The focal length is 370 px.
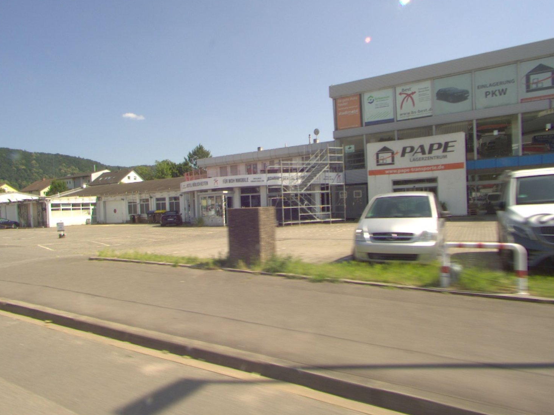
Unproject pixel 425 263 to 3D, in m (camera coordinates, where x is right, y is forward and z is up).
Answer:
(2.67, 7.00, -0.98)

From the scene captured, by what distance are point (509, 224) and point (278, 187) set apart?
21.8 meters

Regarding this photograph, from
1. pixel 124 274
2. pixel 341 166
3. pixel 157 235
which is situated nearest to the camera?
pixel 124 274

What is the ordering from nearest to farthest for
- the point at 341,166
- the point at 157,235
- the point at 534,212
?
1. the point at 534,212
2. the point at 157,235
3. the point at 341,166

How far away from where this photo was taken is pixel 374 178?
29382 mm

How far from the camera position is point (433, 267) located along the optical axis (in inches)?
262

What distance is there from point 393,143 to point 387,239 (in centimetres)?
2289

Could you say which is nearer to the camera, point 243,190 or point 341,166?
point 341,166

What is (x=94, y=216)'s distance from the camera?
49.3m

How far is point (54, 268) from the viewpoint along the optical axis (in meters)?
8.25

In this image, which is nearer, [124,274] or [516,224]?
[516,224]

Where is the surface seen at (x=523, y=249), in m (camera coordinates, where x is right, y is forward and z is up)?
(3.99, 6.43, -0.66)

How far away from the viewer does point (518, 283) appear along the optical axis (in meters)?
5.81

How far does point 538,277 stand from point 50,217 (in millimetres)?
49001

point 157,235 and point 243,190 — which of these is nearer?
point 157,235

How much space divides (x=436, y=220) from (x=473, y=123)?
2578cm

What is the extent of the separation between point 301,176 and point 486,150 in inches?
1074

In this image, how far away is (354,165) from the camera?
114ft

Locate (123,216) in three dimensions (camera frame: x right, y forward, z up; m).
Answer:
(-20.53, 48.18, -1.15)

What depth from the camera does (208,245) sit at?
14533mm

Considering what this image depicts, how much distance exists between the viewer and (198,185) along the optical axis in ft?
102

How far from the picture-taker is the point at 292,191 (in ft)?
98.3

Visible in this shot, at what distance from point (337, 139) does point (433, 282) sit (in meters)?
27.0
